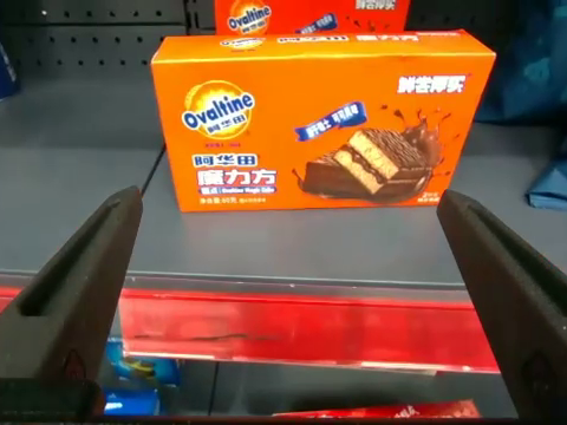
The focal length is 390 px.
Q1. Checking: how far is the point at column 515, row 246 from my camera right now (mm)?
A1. Around 97 millimeters

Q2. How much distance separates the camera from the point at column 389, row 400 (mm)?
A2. Around 630 millimeters

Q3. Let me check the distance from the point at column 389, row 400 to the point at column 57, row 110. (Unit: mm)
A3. Around 627 millimeters

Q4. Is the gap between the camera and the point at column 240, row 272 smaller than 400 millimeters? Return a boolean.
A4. True

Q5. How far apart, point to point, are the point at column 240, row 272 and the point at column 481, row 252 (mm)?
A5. Around 164 millimeters

